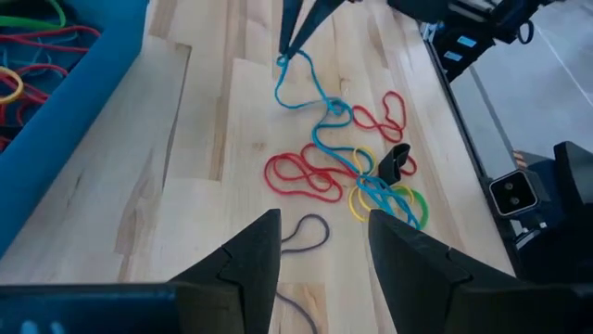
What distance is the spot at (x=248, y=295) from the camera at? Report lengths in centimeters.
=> 6.2 cm
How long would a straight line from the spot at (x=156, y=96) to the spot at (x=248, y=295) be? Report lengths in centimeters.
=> 25.5 cm
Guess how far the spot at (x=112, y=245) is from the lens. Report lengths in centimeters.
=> 20.0 cm
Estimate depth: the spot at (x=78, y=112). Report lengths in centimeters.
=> 20.1 cm
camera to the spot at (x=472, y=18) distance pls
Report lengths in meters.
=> 0.606 m
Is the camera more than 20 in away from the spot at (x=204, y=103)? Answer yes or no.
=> no
